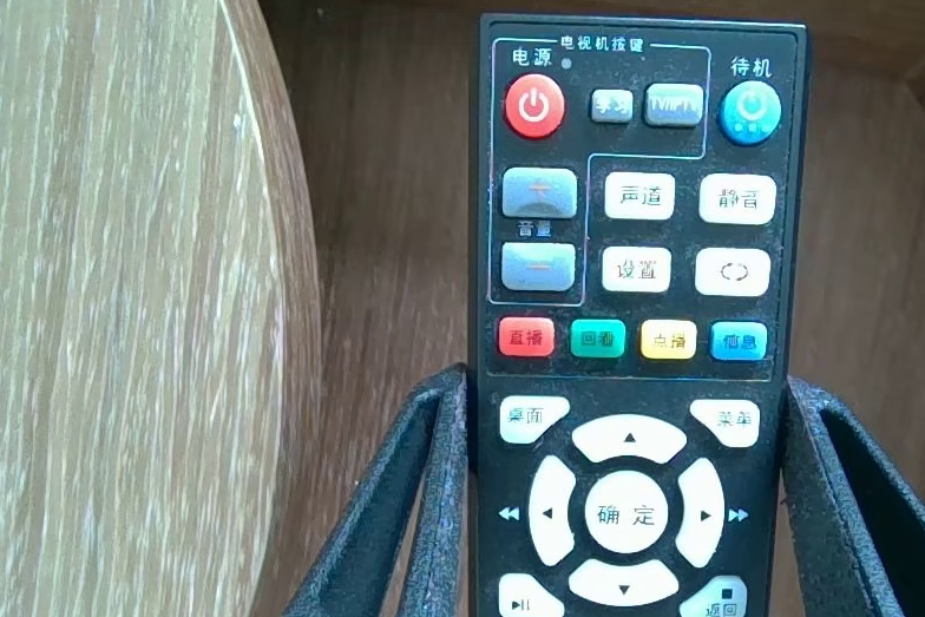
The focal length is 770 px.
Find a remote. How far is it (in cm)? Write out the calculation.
Position in the image: (638, 112)
Endpoints: (470, 412), (777, 433)
Span in the image = √((777 - 470)² + (433 - 412)²) = 308 px
True span ≈ 4.5 cm
Distance = focal length × true span / span in the image = 770 × 4.5 / 308 = 11.2 cm
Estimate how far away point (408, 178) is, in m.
0.234
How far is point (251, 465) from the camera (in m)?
0.151
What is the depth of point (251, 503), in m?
0.152
